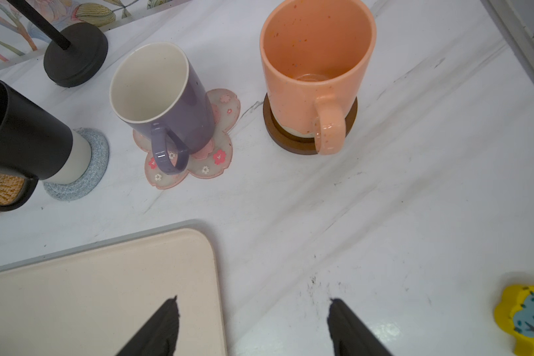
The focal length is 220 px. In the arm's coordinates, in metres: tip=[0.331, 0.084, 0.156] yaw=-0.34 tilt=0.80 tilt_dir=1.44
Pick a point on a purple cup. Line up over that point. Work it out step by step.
Purple cup: at (153, 65)
Going straight down, the gripper lands at: (278, 283)
Error right in the picture ≈ -0.119 m
Error up in the picture ≈ 0.211 m
Picture right, in the arm's axes = (cos(yaw), sin(yaw)) = (cos(-0.34), sin(-0.34)) = (0.943, -0.333)
Picture up, in the arm's axes = (-sin(yaw), cos(yaw)) = (0.333, 0.943)
Move = error right × picture right + error up × picture up = -0.119 × (0.943, -0.333) + 0.211 × (0.333, 0.943) = (-0.042, 0.239) m
Goal = tip + move = (0.331, 0.084) + (-0.042, 0.239) = (0.289, 0.323) m
Distance to move = √((-0.042)² + 0.239²) = 0.243 m
Lined up already (within 0.02 m)? 0.243 ≥ 0.02, so no
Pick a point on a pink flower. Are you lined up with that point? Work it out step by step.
Pink flower: at (219, 155)
Going straight down, the gripper lands at: (278, 283)
Error right in the picture ≈ -0.067 m
Error up in the picture ≈ 0.140 m
Picture right, in the arm's axes = (cos(yaw), sin(yaw)) = (cos(-0.34), sin(-0.34)) = (0.943, -0.333)
Picture up, in the arm's axes = (-sin(yaw), cos(yaw)) = (0.333, 0.943)
Move = error right × picture right + error up × picture up = -0.067 × (0.943, -0.333) + 0.140 × (0.333, 0.943) = (-0.017, 0.154) m
Goal = tip + move = (0.331, 0.084) + (-0.017, 0.154) = (0.314, 0.238) m
Distance to move = √((-0.017)² + 0.154²) = 0.155 m
Lined up (within 0.02 m)? 0.155 ≥ 0.02, so no
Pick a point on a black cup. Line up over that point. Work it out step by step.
Black cup: at (4, 136)
Going straight down, the gripper lands at: (278, 283)
Error right in the picture ≈ -0.250 m
Error up in the picture ≈ 0.129 m
Picture right, in the arm's axes = (cos(yaw), sin(yaw)) = (cos(-0.34), sin(-0.34)) = (0.943, -0.333)
Picture up, in the arm's axes = (-sin(yaw), cos(yaw)) = (0.333, 0.943)
Move = error right × picture right + error up × picture up = -0.250 × (0.943, -0.333) + 0.129 × (0.333, 0.943) = (-0.193, 0.205) m
Goal = tip + move = (0.331, 0.084) + (-0.193, 0.205) = (0.138, 0.289) m
Distance to move = √((-0.193)² + 0.205²) = 0.282 m
Lined up already (within 0.02 m)? 0.282 ≥ 0.02, so no
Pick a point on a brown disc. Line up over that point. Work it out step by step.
Brown disc: at (297, 145)
Going straight down, the gripper lands at: (278, 283)
Error right in the picture ≈ 0.027 m
Error up in the picture ≈ 0.139 m
Picture right, in the arm's axes = (cos(yaw), sin(yaw)) = (cos(-0.34), sin(-0.34)) = (0.943, -0.333)
Picture up, in the arm's axes = (-sin(yaw), cos(yaw)) = (0.333, 0.943)
Move = error right × picture right + error up × picture up = 0.027 × (0.943, -0.333) + 0.139 × (0.333, 0.943) = (0.072, 0.122) m
Goal = tip + move = (0.331, 0.084) + (0.072, 0.122) = (0.403, 0.206) m
Distance to move = √(0.072² + 0.122²) = 0.142 m
Lined up already (within 0.02 m)? 0.142 ≥ 0.02, so no
